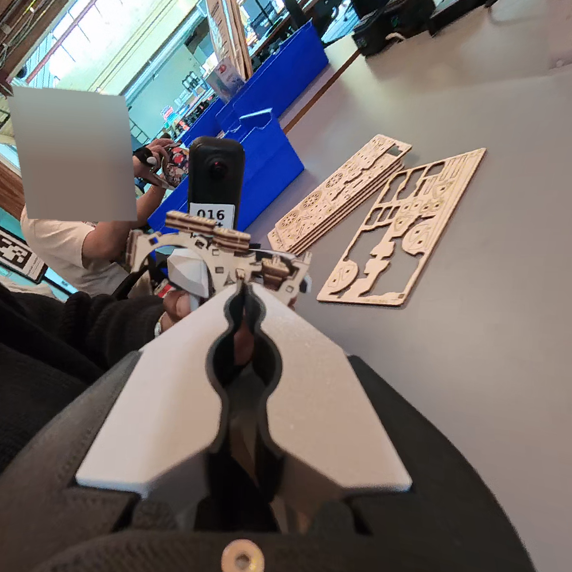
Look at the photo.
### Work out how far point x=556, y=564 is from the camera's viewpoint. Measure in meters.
That's 0.136 meters.

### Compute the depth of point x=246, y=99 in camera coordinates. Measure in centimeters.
Around 93.7 centimeters.

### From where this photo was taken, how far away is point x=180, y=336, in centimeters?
9.7 centimeters.

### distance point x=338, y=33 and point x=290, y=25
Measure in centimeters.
They're about 70.4 centimeters apart.

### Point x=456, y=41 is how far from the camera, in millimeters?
About 537 millimeters.

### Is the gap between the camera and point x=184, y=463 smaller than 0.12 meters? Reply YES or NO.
YES

